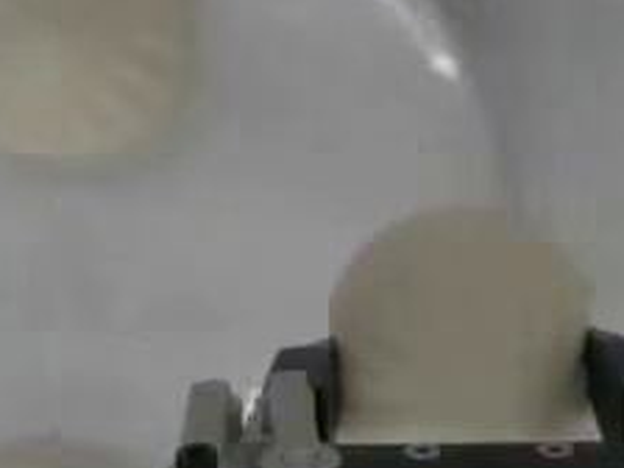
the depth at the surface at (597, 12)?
It's roughly 0.353 m from the lens.
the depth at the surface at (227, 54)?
It's roughly 0.318 m from the lens.
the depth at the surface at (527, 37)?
It's roughly 0.348 m from the lens.
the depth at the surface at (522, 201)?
It's roughly 0.356 m from the lens.
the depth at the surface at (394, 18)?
It's roughly 0.312 m from the lens.
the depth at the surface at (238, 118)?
It's roughly 0.322 m from the lens.
